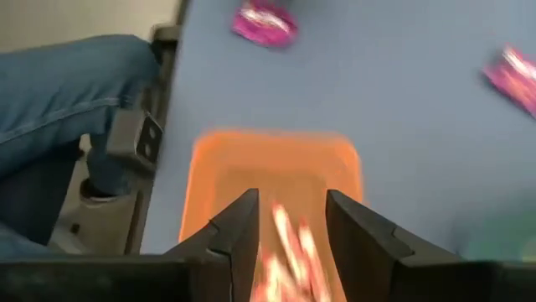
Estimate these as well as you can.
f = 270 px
For alignment with the magenta packet at x=511, y=74, the direction of travel is right.
From where the picture was taken, the magenta packet at x=511, y=74 is about 32 centimeters away.
In the wrist view, the vertical jog that puts the tool tip in line with the magenta packet at x=511, y=74 is 3 centimeters up.
